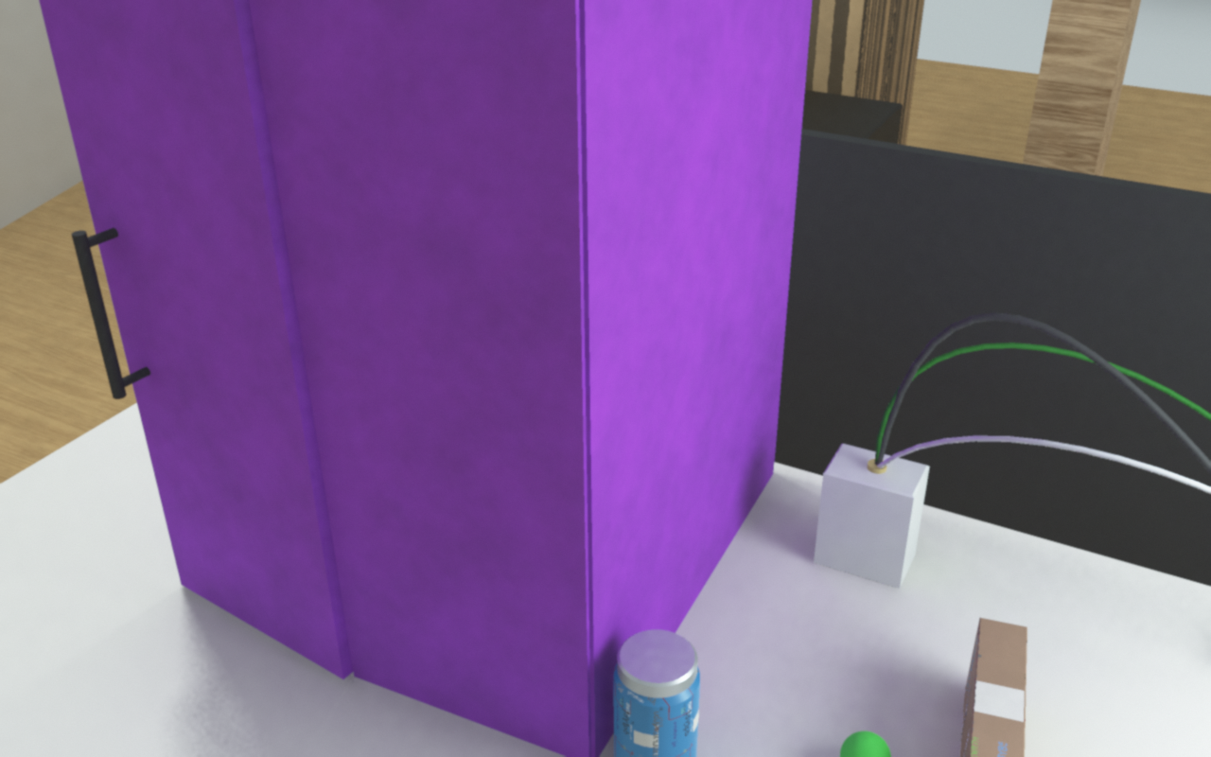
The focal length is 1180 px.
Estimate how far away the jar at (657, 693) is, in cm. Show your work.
Actual span ≈ 6.4 cm
Endpoints: (614, 693), (699, 693)
Span in the image = 699 − 614 = 85 px
Depth = focal length × actual span / span in the image = 1180 × 6.4 / 85 = 88.8 cm
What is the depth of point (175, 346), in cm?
95.6
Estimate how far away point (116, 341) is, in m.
3.020
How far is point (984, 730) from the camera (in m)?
0.873
